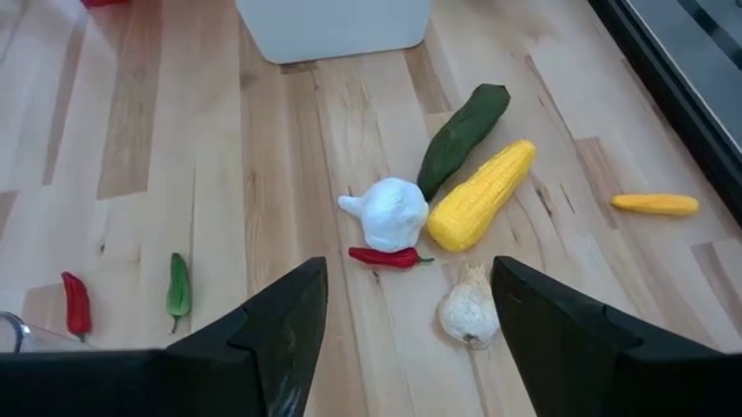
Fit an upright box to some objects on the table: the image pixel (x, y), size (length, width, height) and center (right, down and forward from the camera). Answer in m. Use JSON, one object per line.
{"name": "white garlic plush toy", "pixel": [392, 213], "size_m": [0.070, 0.049, 0.052], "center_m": [0.007, 0.010, 0.289]}
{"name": "red chili pepper", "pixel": [408, 257], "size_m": [0.062, 0.012, 0.015], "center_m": [0.015, 0.041, 0.294]}

